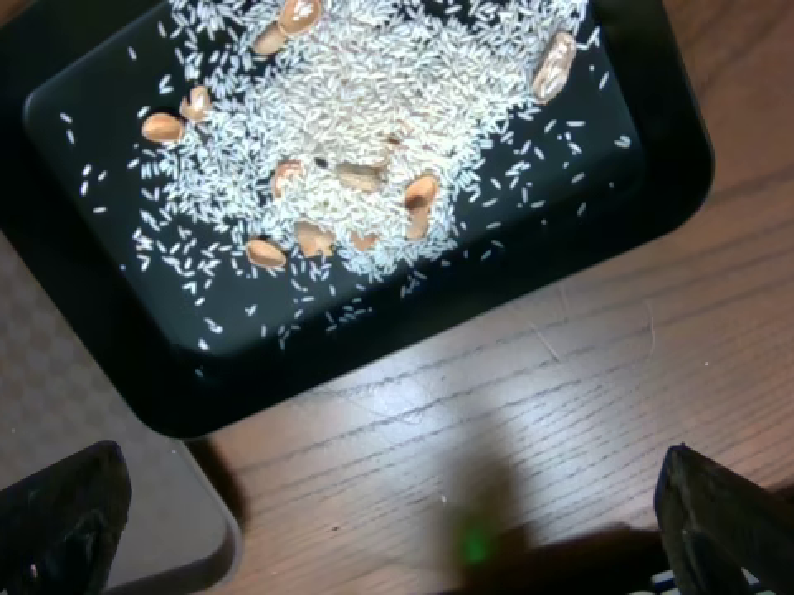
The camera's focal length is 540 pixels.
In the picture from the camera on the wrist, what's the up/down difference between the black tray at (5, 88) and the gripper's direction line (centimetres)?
5.7 cm up in the wrist view.

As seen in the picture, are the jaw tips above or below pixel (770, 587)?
In the picture, the jaw tips are above pixel (770, 587).

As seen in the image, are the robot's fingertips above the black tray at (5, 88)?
No.

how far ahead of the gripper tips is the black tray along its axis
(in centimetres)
Close to 17.8 cm.

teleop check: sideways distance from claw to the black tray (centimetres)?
About 16.9 cm to the left.

